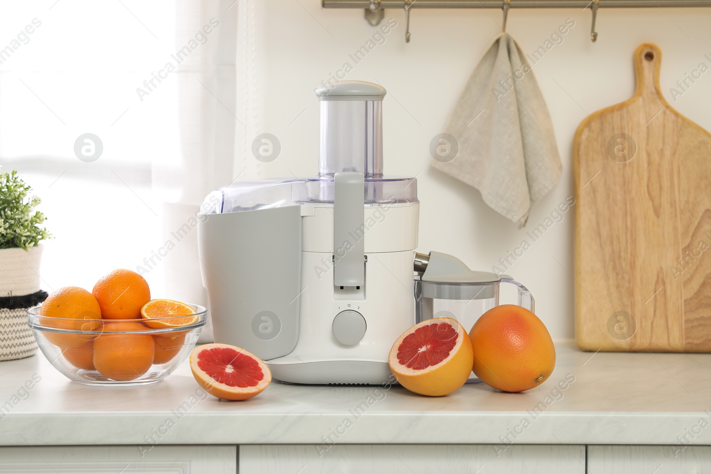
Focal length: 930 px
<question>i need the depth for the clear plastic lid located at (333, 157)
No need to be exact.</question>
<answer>Approx. 1.3 m.</answer>
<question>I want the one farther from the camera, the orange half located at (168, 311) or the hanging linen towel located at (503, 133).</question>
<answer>The hanging linen towel.</answer>
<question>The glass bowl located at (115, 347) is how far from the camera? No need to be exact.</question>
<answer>Approx. 1.2 m.</answer>
